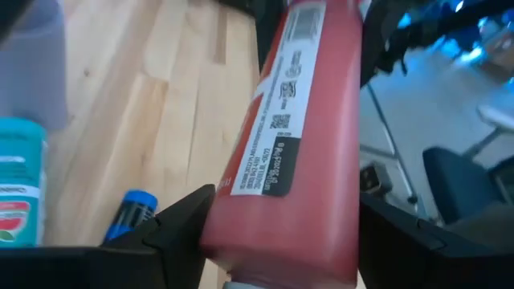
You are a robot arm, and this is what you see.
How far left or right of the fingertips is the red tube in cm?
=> left by 0.4 centimetres
